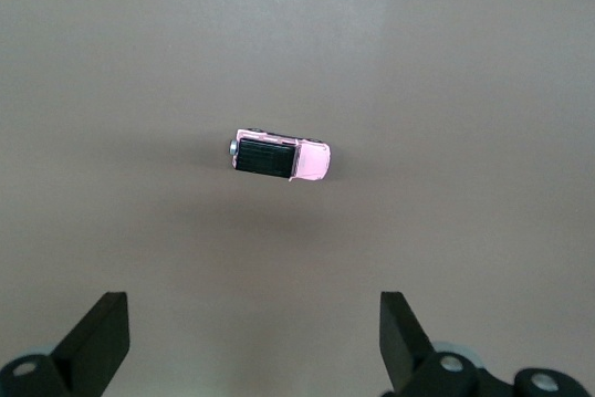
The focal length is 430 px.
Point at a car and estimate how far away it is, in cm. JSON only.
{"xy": [262, 153], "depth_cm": 53.3}
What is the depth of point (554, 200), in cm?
61.1
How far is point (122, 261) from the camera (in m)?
0.607
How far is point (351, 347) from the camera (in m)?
0.641
